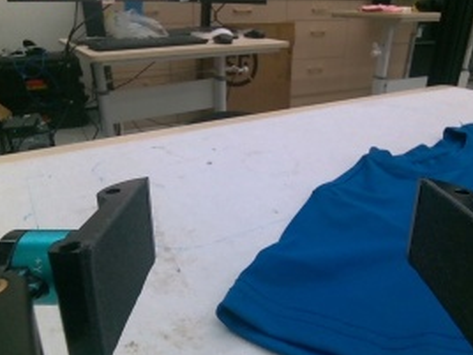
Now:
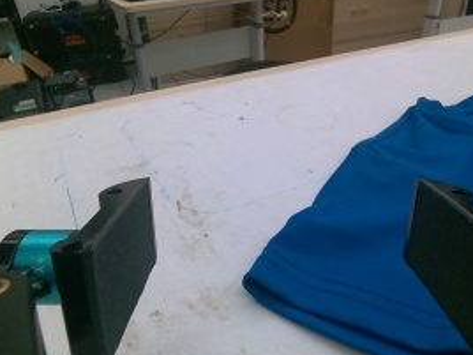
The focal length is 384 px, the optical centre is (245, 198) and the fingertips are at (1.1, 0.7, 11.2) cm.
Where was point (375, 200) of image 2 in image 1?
[336, 237]
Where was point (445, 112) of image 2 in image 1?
[394, 160]
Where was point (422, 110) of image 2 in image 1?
[374, 158]
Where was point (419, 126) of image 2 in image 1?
[372, 172]
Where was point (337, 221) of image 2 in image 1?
[303, 256]
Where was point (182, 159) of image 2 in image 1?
[154, 200]
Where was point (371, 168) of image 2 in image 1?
[331, 208]
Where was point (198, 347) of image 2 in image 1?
out of view
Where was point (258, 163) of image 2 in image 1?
[227, 203]
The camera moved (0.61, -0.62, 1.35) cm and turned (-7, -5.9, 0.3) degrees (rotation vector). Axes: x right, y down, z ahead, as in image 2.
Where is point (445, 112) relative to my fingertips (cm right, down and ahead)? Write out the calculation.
In image 1: (394, 160)
Lens distortion: small
Corrected for the turn = (394, 160) rotated by (7, 5.9, -0.3) degrees = (445, 108)
Shift in y = 108 − 112 = -4 px, too small to triangulate
Depth ≈ 29.7 cm
Right of the camera = (x − centre x) × depth / focal length = (445 − 245) × 29.7 / 384 = 15.5 cm
Down from the camera = (y − centre y) × depth / focal length = (112 − 198) × 29.7 / 384 = -6.7 cm
Offset = (right, down, depth) − fingertips = (15.5, -6.7, 29.7) − (1.1, 0.7, 11.2) = (14.4, -7.4, 18.5) cm
Between the fingers? no
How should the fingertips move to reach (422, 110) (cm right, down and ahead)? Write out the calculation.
In image 1: (374, 158)
Lens distortion: small
Corrected for the turn = (374, 158) rotated by (7, 5.9, -0.3) degrees = (423, 106)
Shift in y = 106 − 110 = -4 px, too small to triangulate
Depth ≈ 29.3 cm
Right of the camera = (x − centre x) × depth / focal length = (422 − 245) × 29.3 / 384 = 13.5 cm
Down from the camera = (y − centre y) × depth / focal length = (110 − 198) × 29.3 / 384 = -6.7 cm
Offset = (right, down, depth) − fingertips = (13.5, -6.7, 29.3) − (1.1, 0.7, 11.2) = (12.4, -7.4, 18.1) cm
Between the fingers? no
